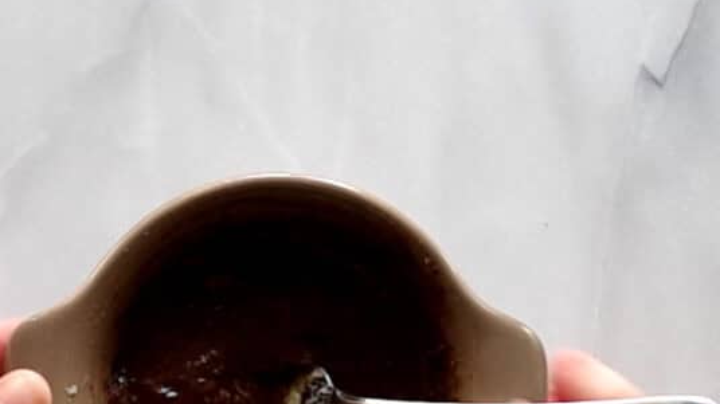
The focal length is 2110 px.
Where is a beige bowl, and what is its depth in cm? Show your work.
Location: (93, 348)
Edges: (8, 364), (540, 396)
Size in pixels = sqrt((540 - 8)^2 + (396 - 364)^2) = 533 px
Physical size: about 16.4 cm
Depth = focal length * physical size / size in pixels = 2110 * 16.4 / 533 = 64.9 cm
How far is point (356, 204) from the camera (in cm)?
64.8
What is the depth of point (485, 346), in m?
0.65
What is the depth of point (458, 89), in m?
0.70
